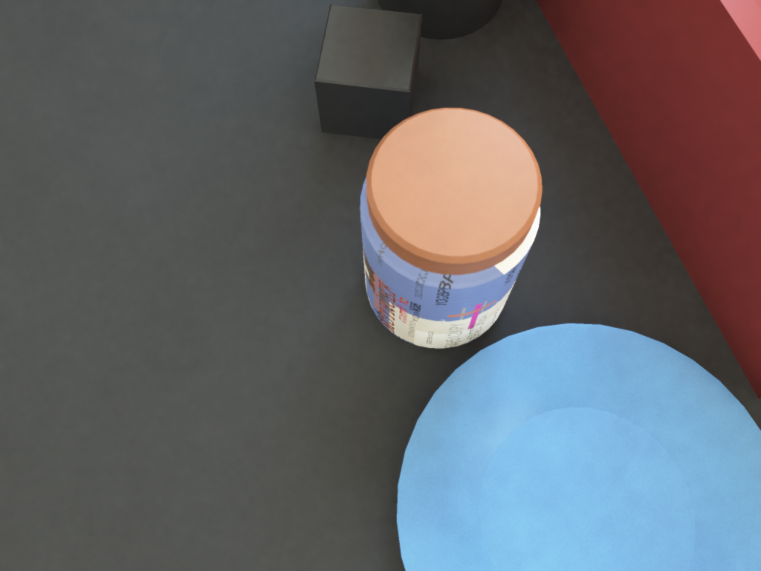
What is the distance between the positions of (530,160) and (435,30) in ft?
0.575

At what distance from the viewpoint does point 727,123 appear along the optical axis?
30.3 cm

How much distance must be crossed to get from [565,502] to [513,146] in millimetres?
161

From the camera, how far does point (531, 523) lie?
32.7cm

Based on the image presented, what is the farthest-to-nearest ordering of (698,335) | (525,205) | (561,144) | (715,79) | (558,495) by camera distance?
(561,144) → (698,335) → (558,495) → (715,79) → (525,205)

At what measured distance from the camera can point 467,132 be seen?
10.94 inches

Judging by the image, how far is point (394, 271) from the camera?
28.0cm

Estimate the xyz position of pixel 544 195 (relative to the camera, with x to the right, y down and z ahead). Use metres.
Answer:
(0.086, -0.047, 0.388)

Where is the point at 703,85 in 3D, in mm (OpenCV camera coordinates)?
(135, -84, 310)

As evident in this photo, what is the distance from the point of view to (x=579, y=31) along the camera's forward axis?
39.6 cm

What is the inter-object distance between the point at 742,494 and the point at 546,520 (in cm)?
8.5

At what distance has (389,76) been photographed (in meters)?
0.359

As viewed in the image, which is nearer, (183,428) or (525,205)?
(525,205)

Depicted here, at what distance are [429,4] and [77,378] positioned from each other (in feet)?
0.867

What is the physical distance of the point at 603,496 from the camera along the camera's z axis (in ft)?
1.084

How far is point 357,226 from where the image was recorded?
383 millimetres

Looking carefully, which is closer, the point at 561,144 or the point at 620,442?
the point at 620,442
